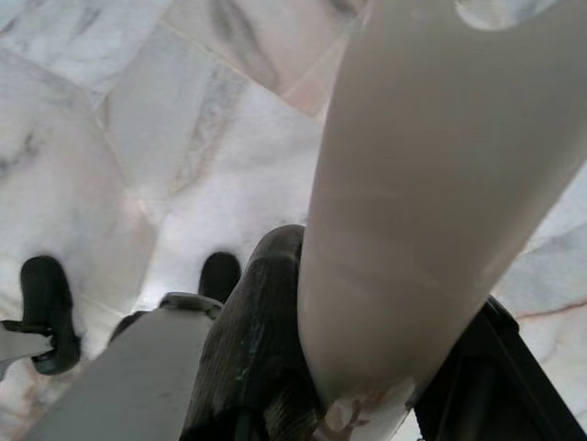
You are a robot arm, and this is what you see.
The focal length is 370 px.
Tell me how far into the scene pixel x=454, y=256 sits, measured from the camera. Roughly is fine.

10 centimeters.

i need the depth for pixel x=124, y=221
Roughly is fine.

65 centimeters.

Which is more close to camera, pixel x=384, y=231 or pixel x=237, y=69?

Pixel x=384, y=231.

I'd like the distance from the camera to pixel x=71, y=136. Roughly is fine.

63 centimeters.

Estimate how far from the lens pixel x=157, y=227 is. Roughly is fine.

65 centimeters.

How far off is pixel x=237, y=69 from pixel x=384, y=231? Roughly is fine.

62 centimeters.

